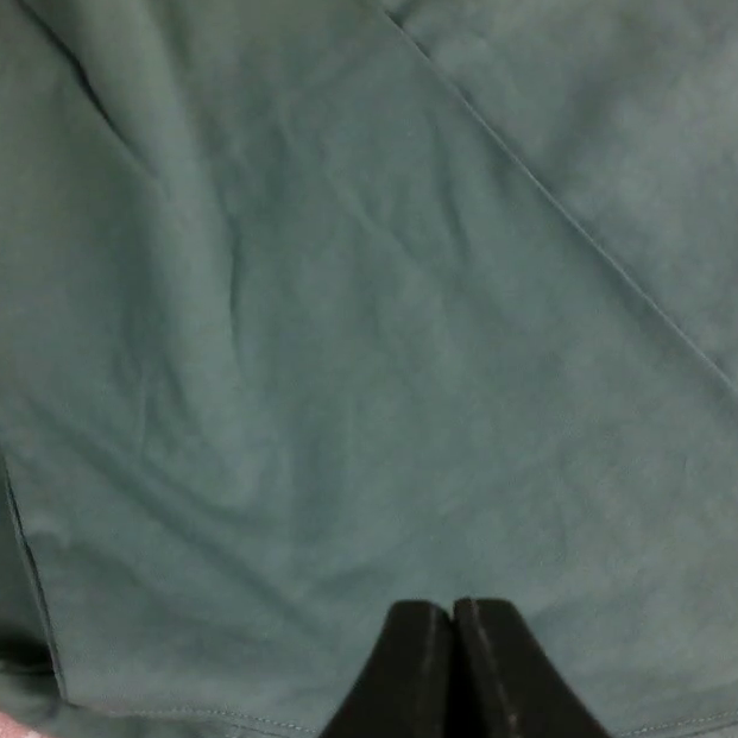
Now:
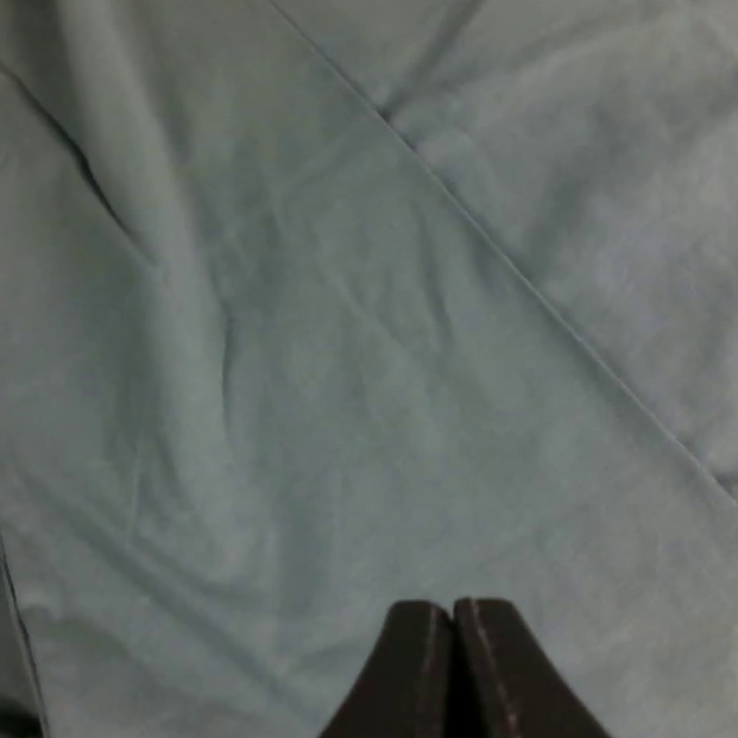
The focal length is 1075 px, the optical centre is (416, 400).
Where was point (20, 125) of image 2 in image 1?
[15, 34]
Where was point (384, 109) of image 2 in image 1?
[396, 14]
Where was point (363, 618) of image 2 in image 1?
[379, 543]
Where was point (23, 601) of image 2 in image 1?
[29, 528]
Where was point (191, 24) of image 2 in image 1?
out of view
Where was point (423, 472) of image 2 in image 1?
[441, 393]
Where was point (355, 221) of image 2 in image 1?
[368, 132]
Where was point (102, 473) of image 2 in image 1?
[108, 396]
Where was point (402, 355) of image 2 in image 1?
[418, 272]
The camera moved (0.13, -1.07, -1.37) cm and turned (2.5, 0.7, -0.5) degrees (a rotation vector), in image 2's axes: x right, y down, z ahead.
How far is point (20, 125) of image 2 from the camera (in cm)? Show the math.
Match in image 1: (15, 34)
Lens distortion: small
With the camera's turn undone = (15, 34) rotated by (-2.5, -0.7, 0.5) degrees = (9, 81)
Shift in y = 81 − 125 = -44 px
Pixels from centre = 81 − 400 = -319 px
Depth = (focal length × move down − pixels from centre × move ahead) / shift = (1075 × (-1.07) − (-319) × (-1.37)) / (-44) = (-1150.25 − 437.03) / (-44) = -1587.28 / (-44) = 36.1 cm
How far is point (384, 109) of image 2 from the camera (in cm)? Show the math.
Match in image 1: (396, 14)
Lens distortion: small
With the camera's turn undone = (396, 14) rotated by (-2.5, -0.7, 0.5) degrees = (386, 66)
Shift in y = 66 − 109 = -43 px
Pixels from centre = 66 − 400 = -334 px
Depth = (focal length × move down − pixels from centre × move ahead) / shift = (1075 × (-1.07) − (-334) × (-1.37)) / (-43) = (-1150.25 − 457.58) / (-43) = -1607.83 / (-43) = 37.4 cm
